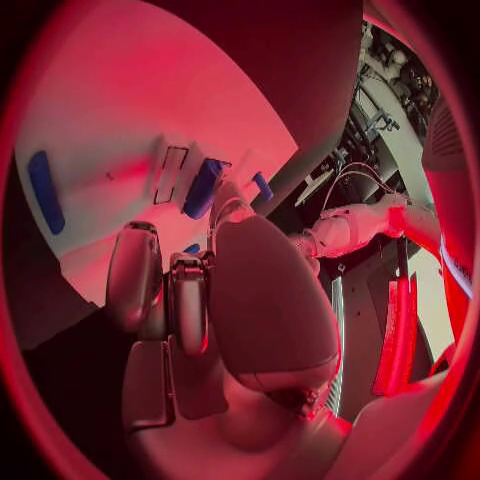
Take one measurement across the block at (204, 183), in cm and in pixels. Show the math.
Real size ≈ 6.1 cm
Endpoints: (193, 218), (213, 159)
Apparent size = √((213 - 193)² + (218 - 159)²) = 62 px
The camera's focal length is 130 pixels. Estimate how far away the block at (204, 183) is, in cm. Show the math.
Depth = focal length · real size / apparent size = 130 · 6.1 / 62 = 12.8 cm
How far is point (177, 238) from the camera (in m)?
0.240
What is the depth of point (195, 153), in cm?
10.3
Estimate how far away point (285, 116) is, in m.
0.150
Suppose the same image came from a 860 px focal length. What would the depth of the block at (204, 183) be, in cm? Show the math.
Depth = focal length · real size / apparent size = 860 · 6.1 / 62 = 84.6 cm
